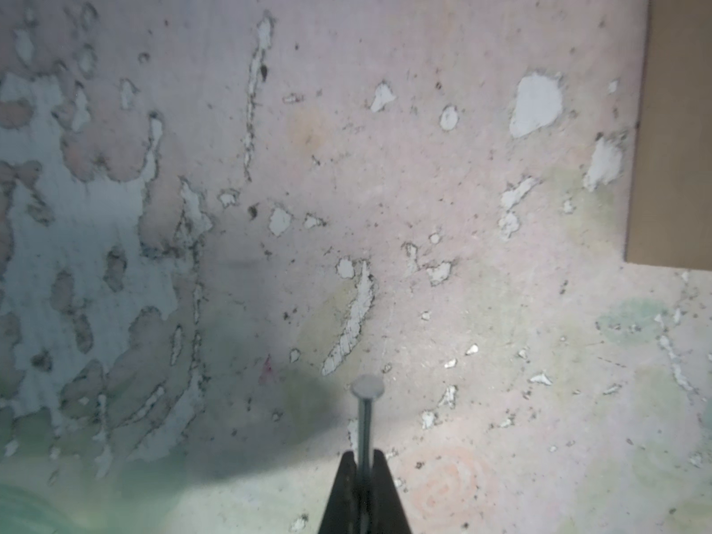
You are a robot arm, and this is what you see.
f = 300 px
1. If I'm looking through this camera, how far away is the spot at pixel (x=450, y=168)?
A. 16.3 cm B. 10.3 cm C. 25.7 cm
B
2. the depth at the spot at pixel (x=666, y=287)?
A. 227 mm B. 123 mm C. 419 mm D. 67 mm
B
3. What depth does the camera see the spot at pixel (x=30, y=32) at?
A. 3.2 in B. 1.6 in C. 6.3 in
A
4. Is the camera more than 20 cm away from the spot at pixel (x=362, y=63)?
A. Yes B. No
B
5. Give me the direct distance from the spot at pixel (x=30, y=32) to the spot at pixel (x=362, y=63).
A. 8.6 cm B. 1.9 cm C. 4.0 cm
A
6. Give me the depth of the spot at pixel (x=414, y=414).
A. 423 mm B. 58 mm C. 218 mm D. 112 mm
D
